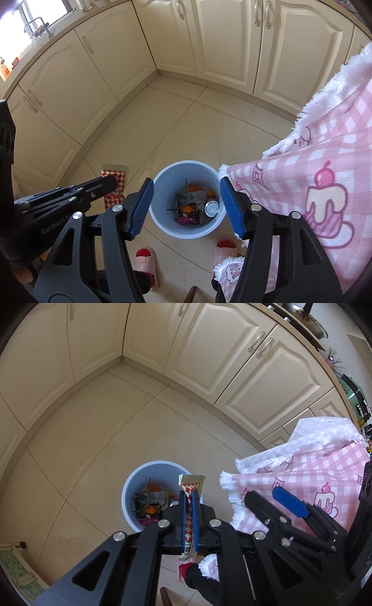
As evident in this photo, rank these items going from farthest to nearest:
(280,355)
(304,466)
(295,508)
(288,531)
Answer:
(280,355), (304,466), (295,508), (288,531)

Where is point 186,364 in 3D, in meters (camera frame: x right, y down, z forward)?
(-0.006, -0.548, 0.703)

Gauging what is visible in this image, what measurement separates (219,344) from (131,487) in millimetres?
742

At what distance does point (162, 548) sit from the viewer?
0.065m

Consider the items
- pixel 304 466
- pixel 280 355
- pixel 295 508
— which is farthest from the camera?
pixel 280 355

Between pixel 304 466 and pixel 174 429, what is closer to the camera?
pixel 304 466

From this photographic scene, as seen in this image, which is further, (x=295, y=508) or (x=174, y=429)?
(x=174, y=429)

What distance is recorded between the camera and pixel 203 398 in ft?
2.804

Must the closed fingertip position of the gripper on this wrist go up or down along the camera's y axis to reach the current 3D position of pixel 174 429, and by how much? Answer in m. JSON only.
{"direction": "up", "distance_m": 0.197}

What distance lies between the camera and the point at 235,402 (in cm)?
76.5

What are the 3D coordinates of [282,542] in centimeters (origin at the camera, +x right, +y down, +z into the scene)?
(5.3, 4.6, 5.7)

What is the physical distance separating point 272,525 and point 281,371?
71.9 centimetres

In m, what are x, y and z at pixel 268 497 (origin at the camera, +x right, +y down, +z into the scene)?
(0.137, 0.065, 0.210)

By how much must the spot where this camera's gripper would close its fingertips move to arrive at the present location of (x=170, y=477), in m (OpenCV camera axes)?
(-0.062, 0.033, 0.383)

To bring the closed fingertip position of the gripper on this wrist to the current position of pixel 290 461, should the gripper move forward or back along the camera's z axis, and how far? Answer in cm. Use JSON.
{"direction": "forward", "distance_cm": 11.2}

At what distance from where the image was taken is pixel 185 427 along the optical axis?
82.3 cm

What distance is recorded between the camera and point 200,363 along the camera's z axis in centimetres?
66.5

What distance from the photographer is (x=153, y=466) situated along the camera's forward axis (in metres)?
0.431

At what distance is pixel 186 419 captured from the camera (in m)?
0.850

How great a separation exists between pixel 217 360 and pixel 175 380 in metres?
0.325

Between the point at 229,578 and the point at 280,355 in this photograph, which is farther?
the point at 280,355

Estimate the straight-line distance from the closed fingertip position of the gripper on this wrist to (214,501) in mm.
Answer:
626

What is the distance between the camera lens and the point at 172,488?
1.853 ft

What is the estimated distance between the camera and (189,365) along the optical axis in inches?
27.68

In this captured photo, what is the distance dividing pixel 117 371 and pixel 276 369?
1.028m

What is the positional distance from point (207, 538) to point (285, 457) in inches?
10.52

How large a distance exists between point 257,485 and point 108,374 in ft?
3.652
